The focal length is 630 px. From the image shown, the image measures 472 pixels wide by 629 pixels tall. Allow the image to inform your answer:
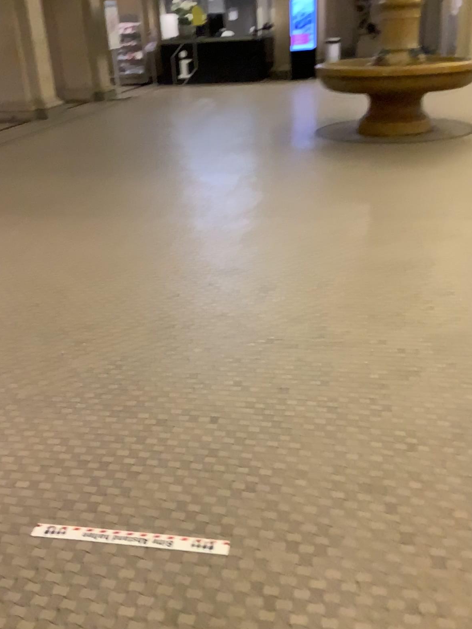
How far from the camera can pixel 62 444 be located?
227 centimetres

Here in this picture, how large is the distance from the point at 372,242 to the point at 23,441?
264 centimetres

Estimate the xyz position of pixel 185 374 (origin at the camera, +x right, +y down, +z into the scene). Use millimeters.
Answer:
(-214, 256, 2685)

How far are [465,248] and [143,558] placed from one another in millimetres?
2962

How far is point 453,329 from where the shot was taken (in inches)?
115

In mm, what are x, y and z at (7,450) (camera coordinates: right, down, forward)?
(-812, 483, 2248)

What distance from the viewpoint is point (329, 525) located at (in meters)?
1.84

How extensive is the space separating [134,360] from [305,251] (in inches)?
63.3

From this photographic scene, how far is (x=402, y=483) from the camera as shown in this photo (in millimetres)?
1989

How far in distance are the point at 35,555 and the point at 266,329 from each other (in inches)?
61.9

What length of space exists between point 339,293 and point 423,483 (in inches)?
61.0

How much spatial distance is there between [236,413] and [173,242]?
2135 mm

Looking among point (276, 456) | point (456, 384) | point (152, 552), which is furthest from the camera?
point (456, 384)

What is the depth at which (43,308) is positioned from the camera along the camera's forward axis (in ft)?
11.2

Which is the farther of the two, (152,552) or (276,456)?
(276,456)

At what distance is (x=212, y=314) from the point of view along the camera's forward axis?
323cm

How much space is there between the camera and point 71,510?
1.95m

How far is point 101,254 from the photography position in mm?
4162

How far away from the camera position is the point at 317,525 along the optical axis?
1843 millimetres

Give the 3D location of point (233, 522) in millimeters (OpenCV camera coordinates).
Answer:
(-7, 618, 1872)

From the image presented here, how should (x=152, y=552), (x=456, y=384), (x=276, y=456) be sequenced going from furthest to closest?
(x=456, y=384)
(x=276, y=456)
(x=152, y=552)
